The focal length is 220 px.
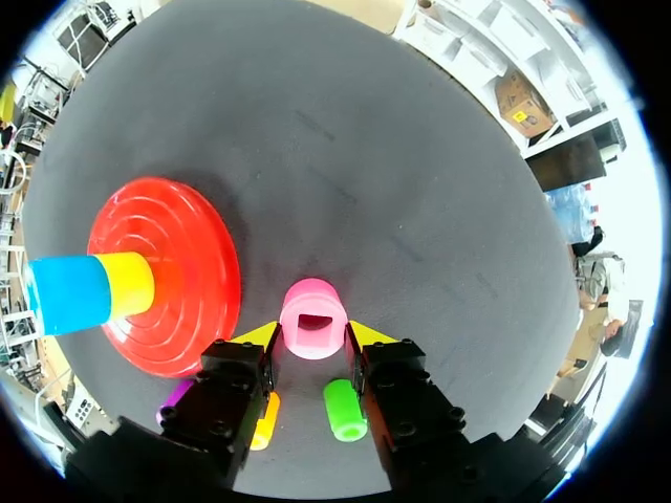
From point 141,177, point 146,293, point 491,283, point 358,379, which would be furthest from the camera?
point 491,283

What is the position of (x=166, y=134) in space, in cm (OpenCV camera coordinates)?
(-15.1, -10.7, 15.5)

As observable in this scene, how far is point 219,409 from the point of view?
48 mm

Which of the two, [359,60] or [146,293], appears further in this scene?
[359,60]

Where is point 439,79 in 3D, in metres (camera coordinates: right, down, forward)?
(0.136, -0.193, 0.176)

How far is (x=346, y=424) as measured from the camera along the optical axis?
108 mm

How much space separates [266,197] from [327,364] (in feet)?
0.460

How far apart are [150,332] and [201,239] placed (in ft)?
0.304

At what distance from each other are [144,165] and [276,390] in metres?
0.243

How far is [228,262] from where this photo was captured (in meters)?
0.146

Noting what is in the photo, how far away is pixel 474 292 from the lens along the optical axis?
0.172m

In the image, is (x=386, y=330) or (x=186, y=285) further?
(x=386, y=330)

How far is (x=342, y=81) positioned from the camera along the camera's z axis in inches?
6.61

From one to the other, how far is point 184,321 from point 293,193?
0.126 meters

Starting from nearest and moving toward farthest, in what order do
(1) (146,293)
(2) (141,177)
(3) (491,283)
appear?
(1) (146,293) → (2) (141,177) → (3) (491,283)

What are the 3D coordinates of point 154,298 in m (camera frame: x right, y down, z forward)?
(-0.126, 0.040, 0.128)

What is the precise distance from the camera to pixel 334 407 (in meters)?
0.130

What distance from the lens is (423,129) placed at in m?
0.172

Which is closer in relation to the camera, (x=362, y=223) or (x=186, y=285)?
(x=186, y=285)

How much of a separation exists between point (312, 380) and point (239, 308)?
0.085 m

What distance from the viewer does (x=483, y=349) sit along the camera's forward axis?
172mm

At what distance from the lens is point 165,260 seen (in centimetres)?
13.1

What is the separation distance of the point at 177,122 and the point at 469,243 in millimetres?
300
